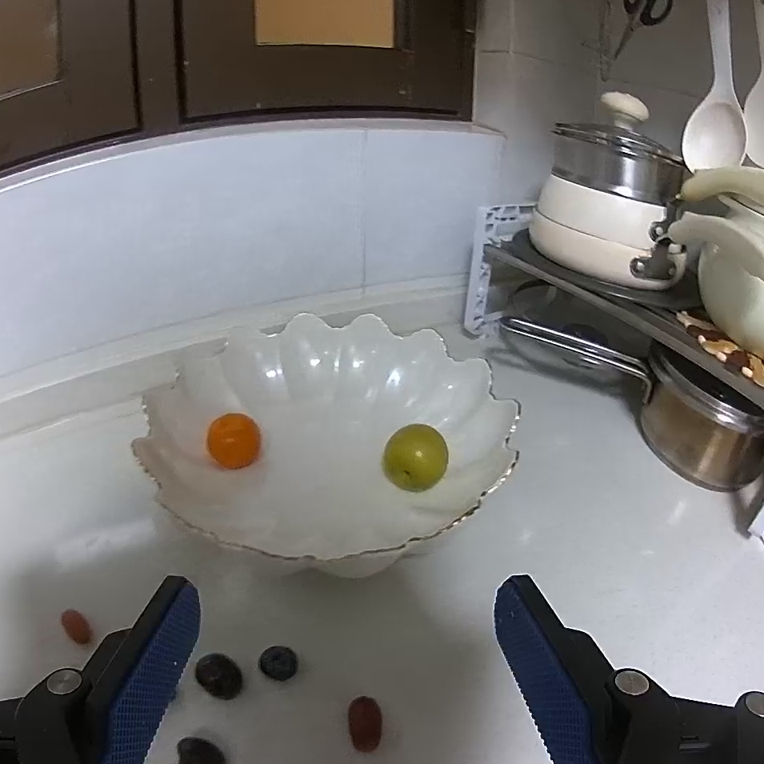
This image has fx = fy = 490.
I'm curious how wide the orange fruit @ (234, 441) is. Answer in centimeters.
Somewhere near 4.4 cm.
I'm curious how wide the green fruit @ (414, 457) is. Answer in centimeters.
Somewhere near 5.0 cm.
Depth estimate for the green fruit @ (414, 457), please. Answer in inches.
It's 14.1 in away.
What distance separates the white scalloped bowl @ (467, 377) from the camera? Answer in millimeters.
The depth is 407 mm.
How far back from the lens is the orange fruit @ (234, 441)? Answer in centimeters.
It's 37.4 cm away.
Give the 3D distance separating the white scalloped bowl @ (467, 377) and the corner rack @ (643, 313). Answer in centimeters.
Just about 17.3 cm.
